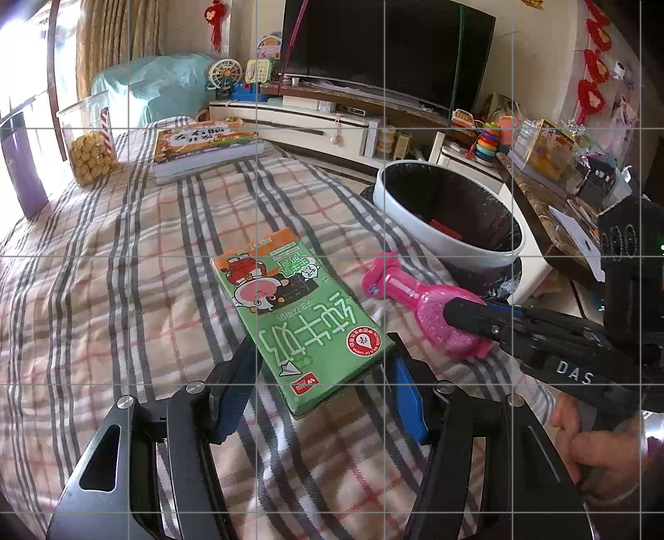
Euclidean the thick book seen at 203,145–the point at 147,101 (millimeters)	1425
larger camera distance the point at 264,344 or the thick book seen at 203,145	thick book seen at 203,145
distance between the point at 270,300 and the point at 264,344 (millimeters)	20
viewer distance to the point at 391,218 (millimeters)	237
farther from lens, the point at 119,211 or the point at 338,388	point at 119,211
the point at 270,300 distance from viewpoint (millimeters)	104
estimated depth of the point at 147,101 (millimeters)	1024
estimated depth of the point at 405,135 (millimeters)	1186
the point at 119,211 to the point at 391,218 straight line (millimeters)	303
